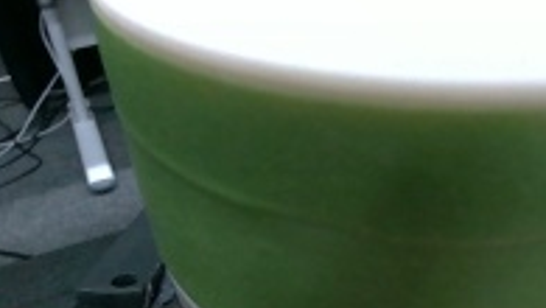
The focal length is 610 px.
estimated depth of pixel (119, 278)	8.4 centimeters
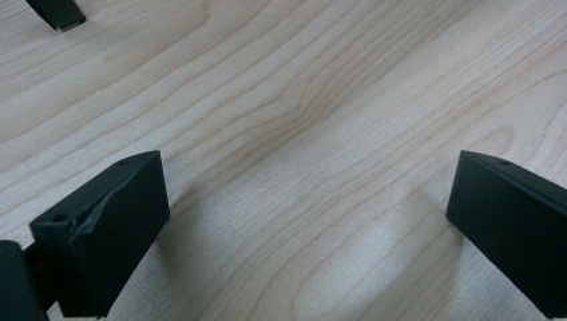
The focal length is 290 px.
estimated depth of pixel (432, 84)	12.1 centimeters
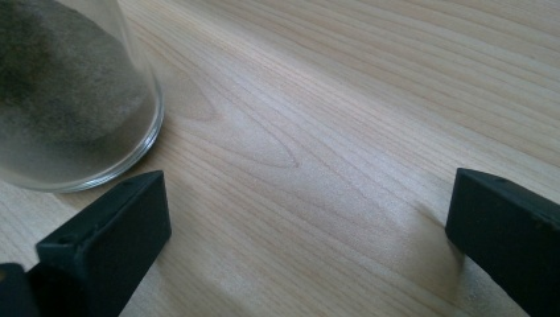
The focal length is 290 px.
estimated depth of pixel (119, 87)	9.5 centimeters
